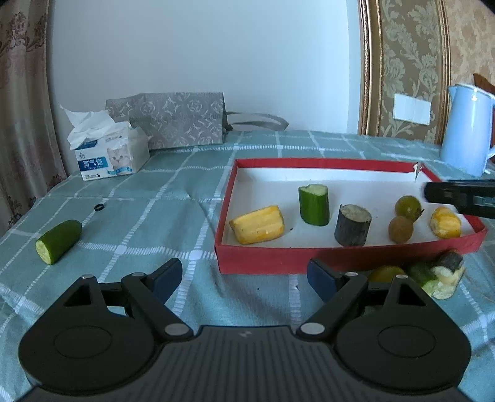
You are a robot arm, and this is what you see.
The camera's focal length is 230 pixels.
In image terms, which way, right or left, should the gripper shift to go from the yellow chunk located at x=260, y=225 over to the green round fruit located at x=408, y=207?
right
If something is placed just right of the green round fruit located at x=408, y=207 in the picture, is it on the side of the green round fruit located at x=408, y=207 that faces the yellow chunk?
no
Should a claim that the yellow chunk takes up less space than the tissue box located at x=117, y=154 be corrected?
no
